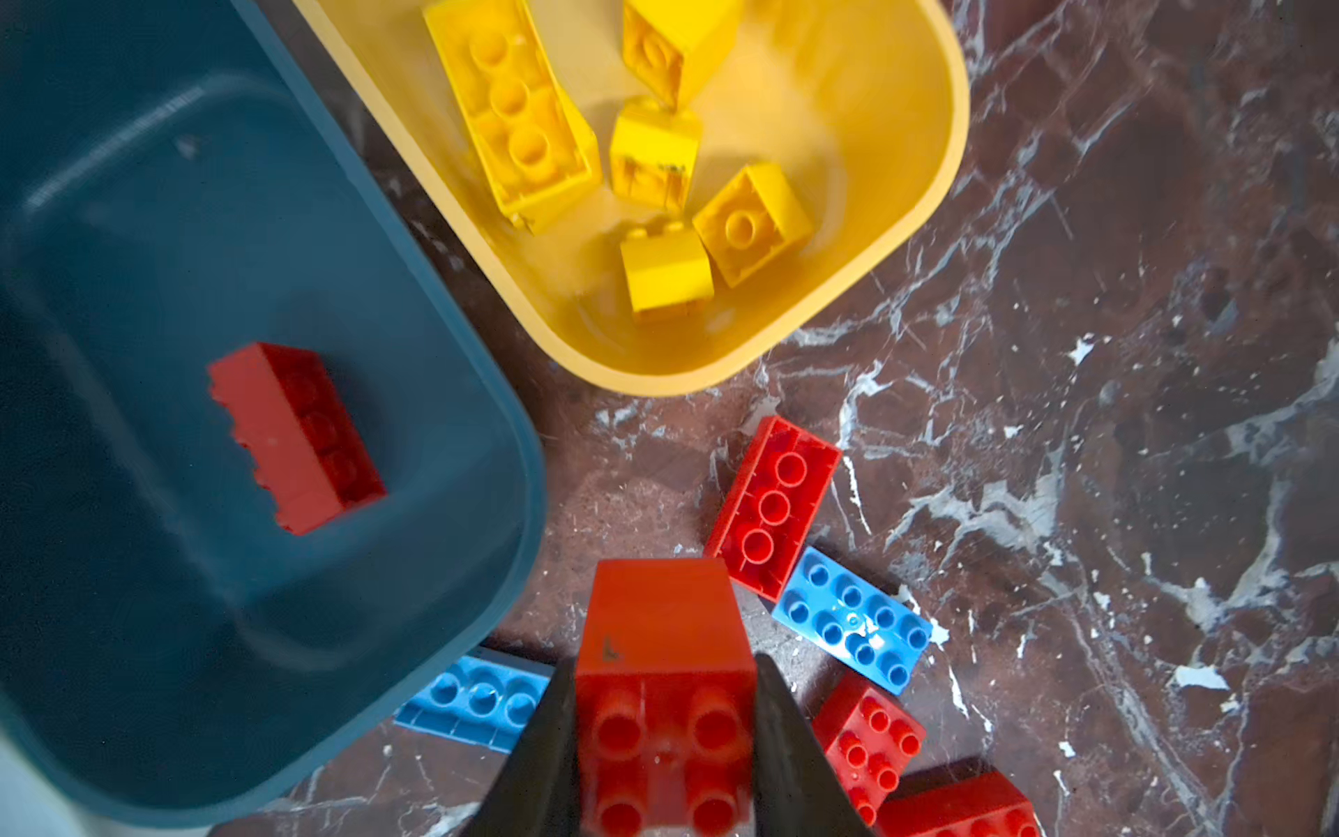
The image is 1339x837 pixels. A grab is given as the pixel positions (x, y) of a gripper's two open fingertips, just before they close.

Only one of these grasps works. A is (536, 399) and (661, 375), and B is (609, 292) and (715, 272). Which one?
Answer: B

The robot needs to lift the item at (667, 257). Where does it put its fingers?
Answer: [[599, 288], [722, 263]]

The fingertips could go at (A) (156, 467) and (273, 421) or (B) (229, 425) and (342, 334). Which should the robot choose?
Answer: B

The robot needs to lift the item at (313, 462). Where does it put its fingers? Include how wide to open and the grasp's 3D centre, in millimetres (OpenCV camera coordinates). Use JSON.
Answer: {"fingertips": [[268, 333], [363, 545]], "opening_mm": 88, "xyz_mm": [-141, 9, 188]}

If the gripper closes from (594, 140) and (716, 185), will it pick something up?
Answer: Yes

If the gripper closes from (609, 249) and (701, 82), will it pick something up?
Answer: No

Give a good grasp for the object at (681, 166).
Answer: [[593, 144], [717, 181]]

